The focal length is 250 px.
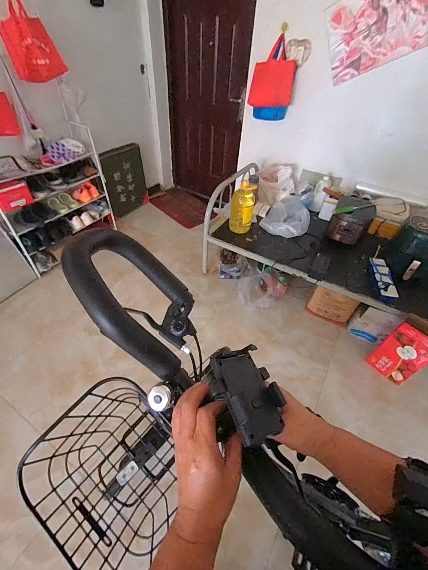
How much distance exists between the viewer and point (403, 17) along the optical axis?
1407 mm

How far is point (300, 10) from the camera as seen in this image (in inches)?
62.44

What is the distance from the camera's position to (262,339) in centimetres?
161.6

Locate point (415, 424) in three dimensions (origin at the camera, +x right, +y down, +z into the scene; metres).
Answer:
(1.089, 0.756, 1.375)

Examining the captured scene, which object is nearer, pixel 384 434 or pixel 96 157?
pixel 384 434

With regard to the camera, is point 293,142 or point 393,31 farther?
point 293,142

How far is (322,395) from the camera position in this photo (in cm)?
142.8

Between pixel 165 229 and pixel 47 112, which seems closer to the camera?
pixel 47 112

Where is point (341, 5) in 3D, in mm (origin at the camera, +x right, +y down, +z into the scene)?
(752, -1646, 1496)

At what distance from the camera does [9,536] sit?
3.155 ft

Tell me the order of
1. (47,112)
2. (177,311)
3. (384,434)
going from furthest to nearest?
(47,112)
(384,434)
(177,311)

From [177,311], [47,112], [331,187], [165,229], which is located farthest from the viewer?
[165,229]

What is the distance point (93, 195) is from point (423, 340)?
2460 millimetres

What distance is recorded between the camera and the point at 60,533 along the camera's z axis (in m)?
0.441

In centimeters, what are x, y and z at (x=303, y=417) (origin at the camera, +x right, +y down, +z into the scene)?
(11.3, 16.7, 32.0)

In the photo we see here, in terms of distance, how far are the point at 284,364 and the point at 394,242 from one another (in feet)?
3.597

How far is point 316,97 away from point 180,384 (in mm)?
2273

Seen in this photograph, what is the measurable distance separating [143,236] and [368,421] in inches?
91.94

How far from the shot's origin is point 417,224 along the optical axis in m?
1.563

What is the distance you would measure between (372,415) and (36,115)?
108.19 inches

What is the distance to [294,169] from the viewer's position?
2.289m

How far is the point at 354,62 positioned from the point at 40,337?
103.72 inches

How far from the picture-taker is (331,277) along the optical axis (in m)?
1.953
